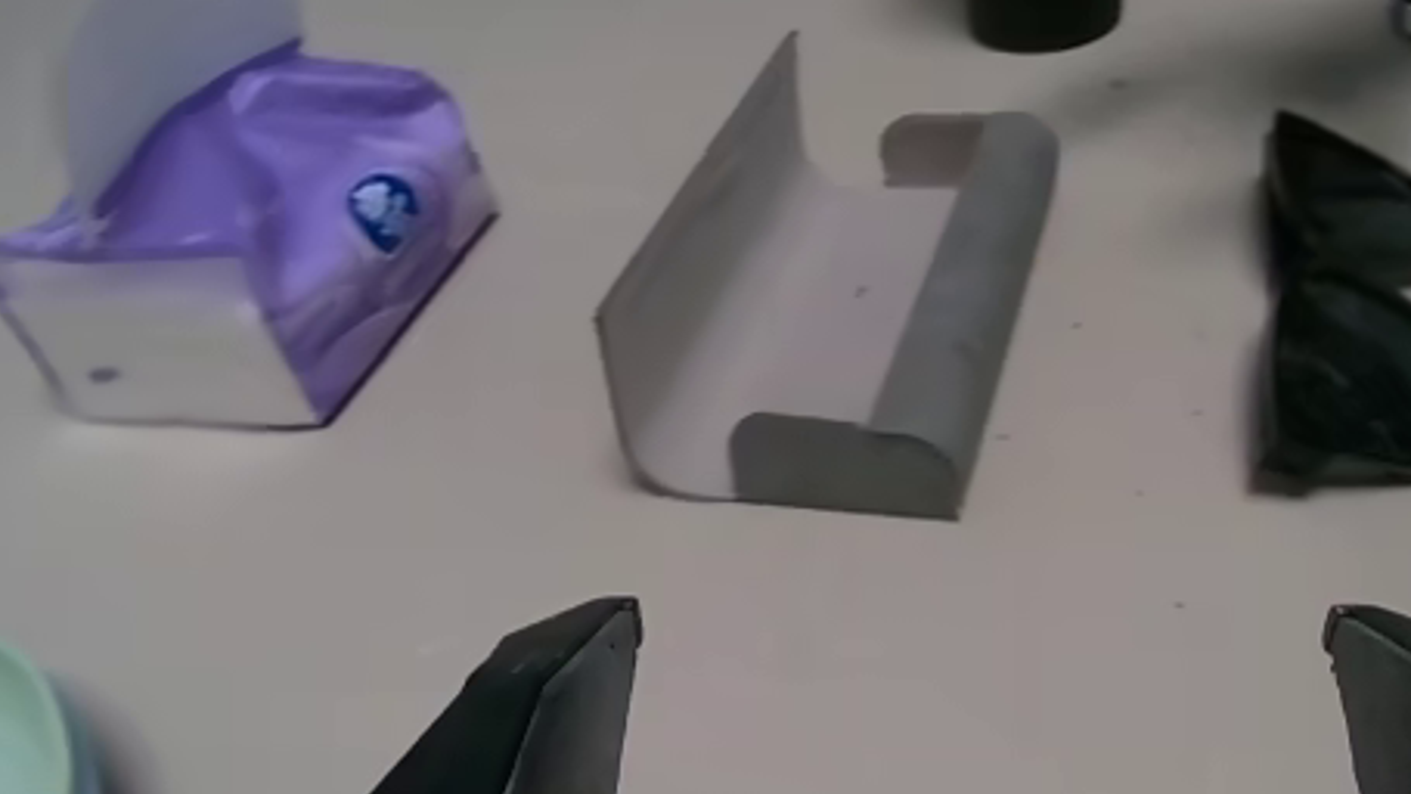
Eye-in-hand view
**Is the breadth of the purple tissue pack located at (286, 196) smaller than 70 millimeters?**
Nope

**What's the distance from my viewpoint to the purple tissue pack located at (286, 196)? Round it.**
13 inches

